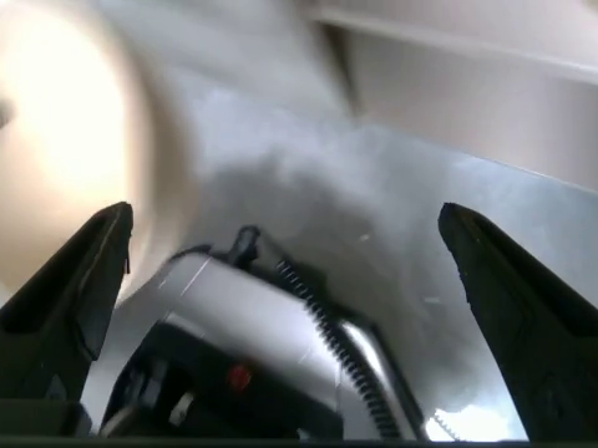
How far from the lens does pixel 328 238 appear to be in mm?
702

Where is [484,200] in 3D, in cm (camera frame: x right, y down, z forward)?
(26.8, -3.4, 62.2)

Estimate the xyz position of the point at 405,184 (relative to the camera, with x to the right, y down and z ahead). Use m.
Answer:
(0.164, -0.061, 0.655)

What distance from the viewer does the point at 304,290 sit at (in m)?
0.466

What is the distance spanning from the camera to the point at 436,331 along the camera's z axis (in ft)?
2.166

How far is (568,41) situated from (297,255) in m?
0.536

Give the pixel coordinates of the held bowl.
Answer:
(49, 149)

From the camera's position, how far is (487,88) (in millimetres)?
499

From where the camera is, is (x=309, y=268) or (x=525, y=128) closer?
(x=525, y=128)

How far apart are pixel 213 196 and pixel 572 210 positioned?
0.561 metres

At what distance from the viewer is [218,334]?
0.502 meters

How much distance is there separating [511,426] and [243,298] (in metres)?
0.464

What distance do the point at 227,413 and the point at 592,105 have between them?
0.565 metres

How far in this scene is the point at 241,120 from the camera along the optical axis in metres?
0.733

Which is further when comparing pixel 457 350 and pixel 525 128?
pixel 457 350

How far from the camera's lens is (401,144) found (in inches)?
25.45

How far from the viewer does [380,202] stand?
0.670 m
